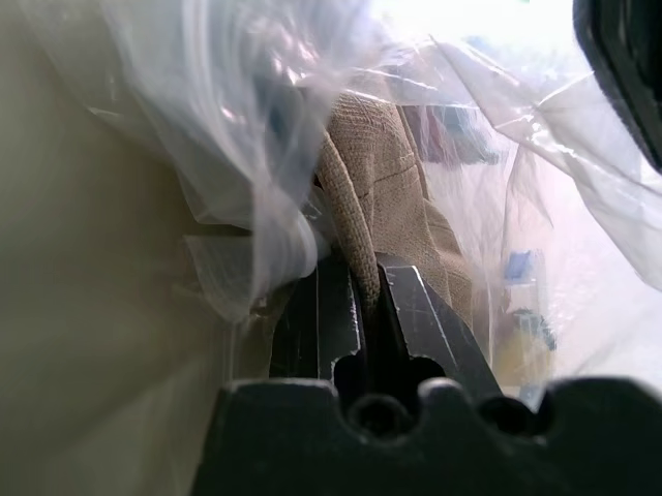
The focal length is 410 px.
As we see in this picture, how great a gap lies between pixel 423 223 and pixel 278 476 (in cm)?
10.5

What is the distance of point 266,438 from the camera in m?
0.051

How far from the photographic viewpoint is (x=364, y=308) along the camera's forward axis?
0.258ft

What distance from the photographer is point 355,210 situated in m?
0.078

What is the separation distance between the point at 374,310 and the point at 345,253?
0.012m

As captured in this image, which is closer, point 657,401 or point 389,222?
point 657,401

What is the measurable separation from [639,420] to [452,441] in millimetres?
24

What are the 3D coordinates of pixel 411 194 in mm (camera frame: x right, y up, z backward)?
(27, 17, -129)

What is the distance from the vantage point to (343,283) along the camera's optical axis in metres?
0.075

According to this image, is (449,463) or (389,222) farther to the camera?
(389,222)

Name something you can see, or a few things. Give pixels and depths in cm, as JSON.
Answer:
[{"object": "grey-beige cap", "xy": [385, 191], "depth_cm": 11.5}]

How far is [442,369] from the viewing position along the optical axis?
6.2 centimetres

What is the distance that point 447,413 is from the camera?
0.181 feet

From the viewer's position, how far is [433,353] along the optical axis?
0.210ft

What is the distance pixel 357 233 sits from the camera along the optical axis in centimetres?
7.8

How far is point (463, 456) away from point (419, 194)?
0.097 meters

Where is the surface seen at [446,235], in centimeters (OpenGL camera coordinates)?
(4.6, 0.5, -15.3)
